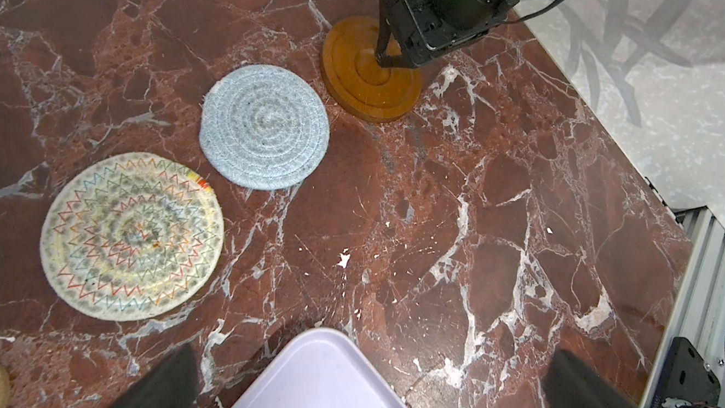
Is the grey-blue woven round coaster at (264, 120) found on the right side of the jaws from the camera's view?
No
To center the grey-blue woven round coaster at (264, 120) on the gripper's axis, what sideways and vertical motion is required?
Left by 86 millimeters; down by 23 millimeters
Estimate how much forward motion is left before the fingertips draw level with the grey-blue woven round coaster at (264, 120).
233 millimeters
